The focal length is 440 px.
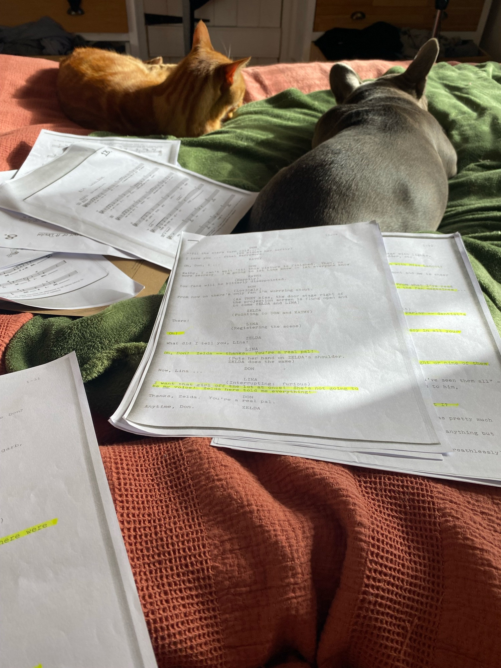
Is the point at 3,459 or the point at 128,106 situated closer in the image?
the point at 3,459

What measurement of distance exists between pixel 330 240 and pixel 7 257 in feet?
1.51

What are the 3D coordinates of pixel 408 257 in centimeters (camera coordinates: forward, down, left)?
(55, -10, -20)

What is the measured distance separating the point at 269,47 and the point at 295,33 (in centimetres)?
20

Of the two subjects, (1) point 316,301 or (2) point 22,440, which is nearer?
(2) point 22,440

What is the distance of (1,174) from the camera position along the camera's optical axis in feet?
2.58

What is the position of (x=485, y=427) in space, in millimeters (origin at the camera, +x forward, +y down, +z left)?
(379, 81, -204)

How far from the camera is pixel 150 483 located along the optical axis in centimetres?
34

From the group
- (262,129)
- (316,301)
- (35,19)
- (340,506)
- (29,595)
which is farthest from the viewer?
(35,19)

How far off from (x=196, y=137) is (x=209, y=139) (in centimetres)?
10

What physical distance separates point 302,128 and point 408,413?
97cm

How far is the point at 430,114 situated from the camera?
1.11 metres

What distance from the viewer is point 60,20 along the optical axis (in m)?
2.15

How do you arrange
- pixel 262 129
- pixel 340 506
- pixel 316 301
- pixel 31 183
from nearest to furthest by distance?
pixel 340 506 → pixel 316 301 → pixel 31 183 → pixel 262 129

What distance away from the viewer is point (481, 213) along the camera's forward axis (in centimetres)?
81

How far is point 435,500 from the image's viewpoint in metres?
0.33

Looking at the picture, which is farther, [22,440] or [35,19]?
[35,19]

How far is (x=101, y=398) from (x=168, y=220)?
406 millimetres

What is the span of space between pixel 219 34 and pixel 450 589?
3104 mm

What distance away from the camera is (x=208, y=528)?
0.32 m

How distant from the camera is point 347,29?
93.8 inches

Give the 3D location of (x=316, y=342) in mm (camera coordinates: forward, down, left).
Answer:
(447, 9, -68)

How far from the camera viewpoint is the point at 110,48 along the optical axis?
2.32 metres
